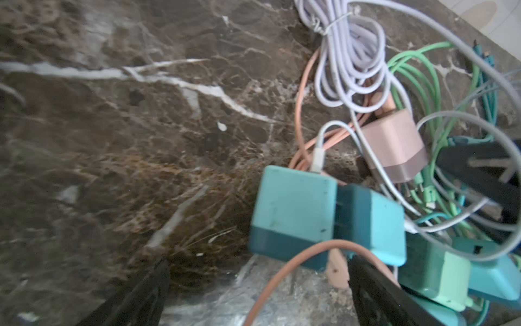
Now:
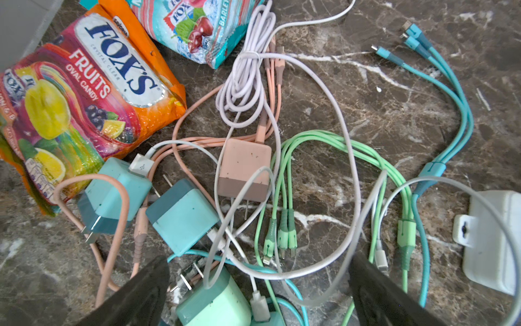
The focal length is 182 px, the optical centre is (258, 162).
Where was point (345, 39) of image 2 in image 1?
[152, 34]
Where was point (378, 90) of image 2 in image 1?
[222, 127]
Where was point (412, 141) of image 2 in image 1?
hidden
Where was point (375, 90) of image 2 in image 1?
[217, 129]
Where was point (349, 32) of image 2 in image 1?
[159, 20]
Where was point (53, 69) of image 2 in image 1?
out of view
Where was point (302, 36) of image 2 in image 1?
[43, 23]
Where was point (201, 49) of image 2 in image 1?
out of view
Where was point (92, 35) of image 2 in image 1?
out of view
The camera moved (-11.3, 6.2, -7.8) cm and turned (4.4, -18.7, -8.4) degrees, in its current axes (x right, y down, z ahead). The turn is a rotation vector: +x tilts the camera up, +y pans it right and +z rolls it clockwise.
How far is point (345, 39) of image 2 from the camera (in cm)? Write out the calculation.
Same point in image 1: (152, 34)
Lens distortion: small, but non-square pixels can throw off triangulation
Estimated depth: about 20.7 cm
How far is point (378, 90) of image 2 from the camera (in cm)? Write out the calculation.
Same point in image 1: (222, 127)
Lens distortion: small
With the camera's turn undone = (222, 127) rotated by (-4.4, 18.7, 8.4) degrees = (286, 141)
Disparity in x = 286 - 378 = -92 px
Pixels from centre = 286 - 258 = 28 px
Depth = (focal length * move right - pixels from centre * move ahead) / disparity = (182 * (-11.3) - 28 * (-7.8)) / (-92) = (-2056.6 - (-218.4)) / (-92) = -1838.2 / (-92) = 20.0 cm
